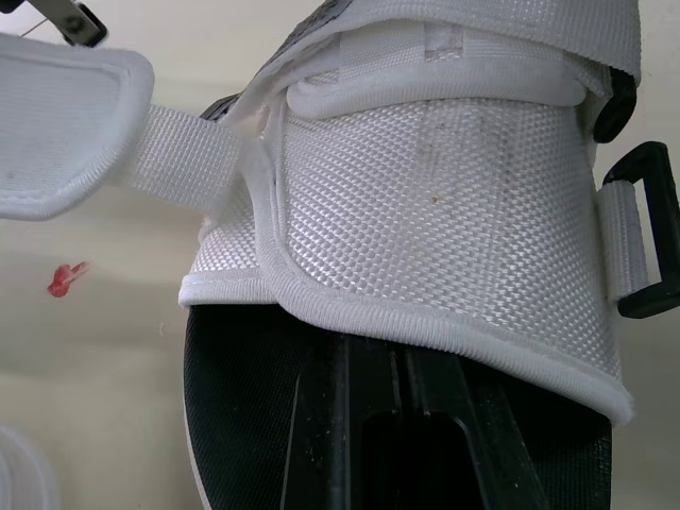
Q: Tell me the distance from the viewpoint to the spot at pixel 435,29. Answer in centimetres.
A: 7.9 centimetres
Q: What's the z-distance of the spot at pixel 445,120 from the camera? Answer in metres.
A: 0.080 metres
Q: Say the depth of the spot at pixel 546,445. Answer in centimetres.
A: 7.5 centimetres
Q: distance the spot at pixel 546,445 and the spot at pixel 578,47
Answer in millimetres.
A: 74 millimetres
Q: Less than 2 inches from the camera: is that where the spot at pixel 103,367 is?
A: no
